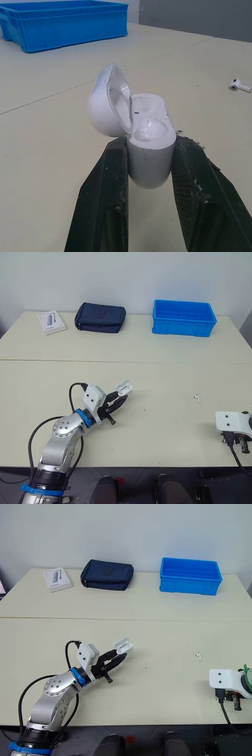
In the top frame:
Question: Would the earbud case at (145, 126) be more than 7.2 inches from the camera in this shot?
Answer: Nope

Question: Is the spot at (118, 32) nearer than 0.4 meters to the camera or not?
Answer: Nope

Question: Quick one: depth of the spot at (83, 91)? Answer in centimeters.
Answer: Approx. 29.5 centimeters

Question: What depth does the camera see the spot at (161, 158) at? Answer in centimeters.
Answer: Approx. 7.9 centimeters

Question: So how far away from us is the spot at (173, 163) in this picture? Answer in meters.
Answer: Approx. 0.085 meters

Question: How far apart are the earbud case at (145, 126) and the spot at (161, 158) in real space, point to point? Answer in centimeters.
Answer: Approx. 1.4 centimeters

